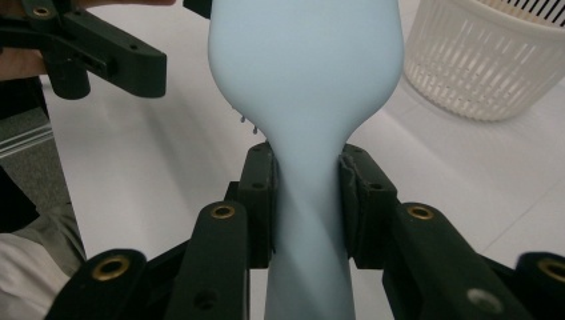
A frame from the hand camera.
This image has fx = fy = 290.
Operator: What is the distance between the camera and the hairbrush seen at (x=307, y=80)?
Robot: It's roughly 4 in from the lens.
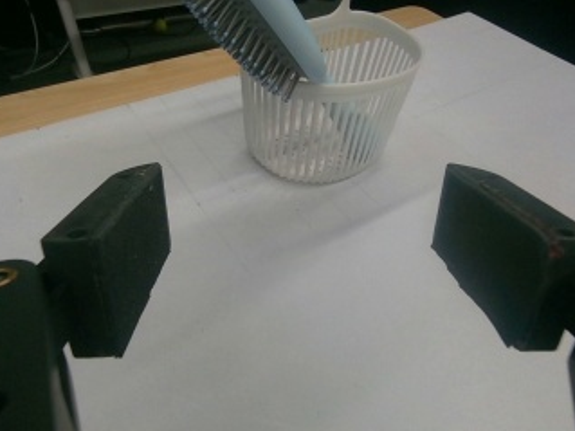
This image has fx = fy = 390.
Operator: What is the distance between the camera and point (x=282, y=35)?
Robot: It's roughly 8 in from the lens.
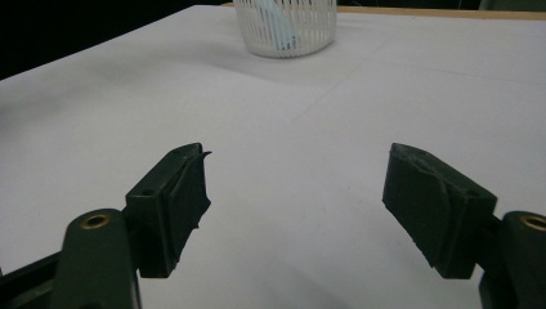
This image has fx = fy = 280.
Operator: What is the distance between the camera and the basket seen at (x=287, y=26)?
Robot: It's roughly 12 in from the lens.
